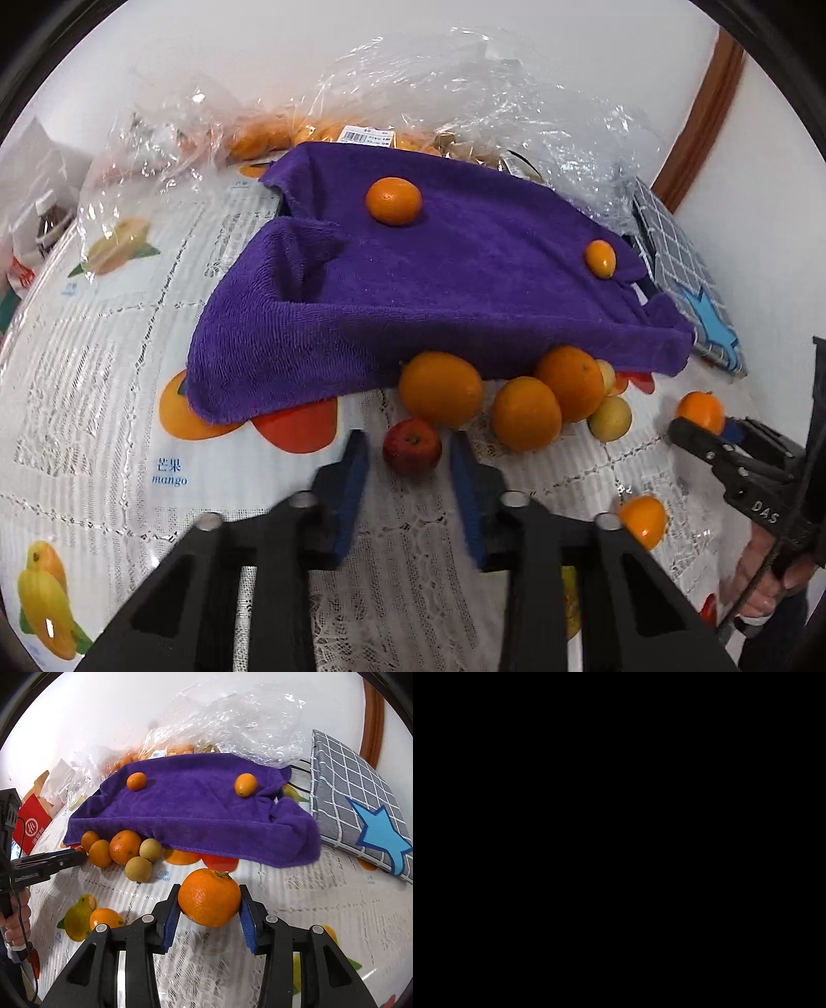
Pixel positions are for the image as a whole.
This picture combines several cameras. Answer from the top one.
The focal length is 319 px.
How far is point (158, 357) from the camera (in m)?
0.121
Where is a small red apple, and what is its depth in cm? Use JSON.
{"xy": [412, 446], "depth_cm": 11.5}
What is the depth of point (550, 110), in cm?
26.4
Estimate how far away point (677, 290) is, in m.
0.294
